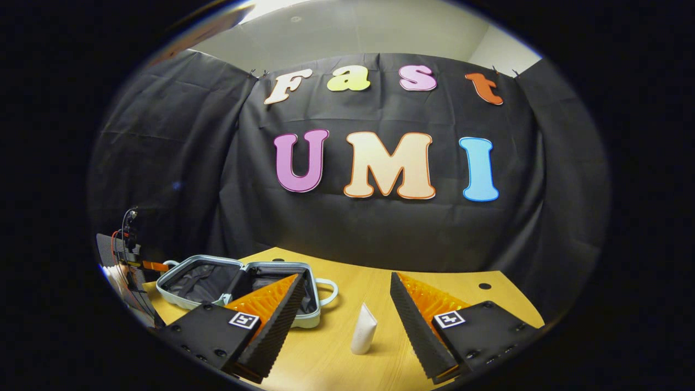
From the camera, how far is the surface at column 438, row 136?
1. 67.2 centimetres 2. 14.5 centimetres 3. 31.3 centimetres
1

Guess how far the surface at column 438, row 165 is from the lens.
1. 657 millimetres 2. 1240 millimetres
1

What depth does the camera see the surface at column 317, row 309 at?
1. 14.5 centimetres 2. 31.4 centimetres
2

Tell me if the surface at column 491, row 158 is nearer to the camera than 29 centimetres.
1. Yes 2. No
2

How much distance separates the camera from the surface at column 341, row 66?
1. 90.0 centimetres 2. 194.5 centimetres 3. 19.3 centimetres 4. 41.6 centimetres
1

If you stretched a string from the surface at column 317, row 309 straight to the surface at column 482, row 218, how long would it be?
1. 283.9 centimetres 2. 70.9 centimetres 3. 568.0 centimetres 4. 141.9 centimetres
2

